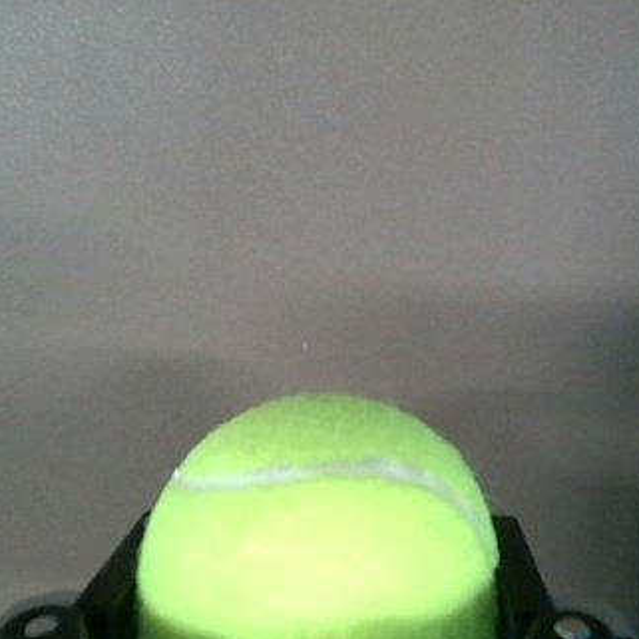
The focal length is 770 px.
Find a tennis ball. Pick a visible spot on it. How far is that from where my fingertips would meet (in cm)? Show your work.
Where the fingertips would meet: at (334, 550), depth ≈ 16.4 cm
Tennis ball: at (315, 566), depth ≈ 11.7 cm
Forward = object depth − fingertip depth = 11.7 − 16.4 = -4.7 cm
Right of the fingertips ≈ 0.0 cm
Down from the fingertips ≈ -1.4 cm
Straight-line distance = √(forward² + right² + down²) = √((-4.7)² + 0.0² + (-1.4)²) = 4.9 cm
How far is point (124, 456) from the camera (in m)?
0.216
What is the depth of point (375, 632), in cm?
11.6
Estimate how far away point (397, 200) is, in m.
0.211
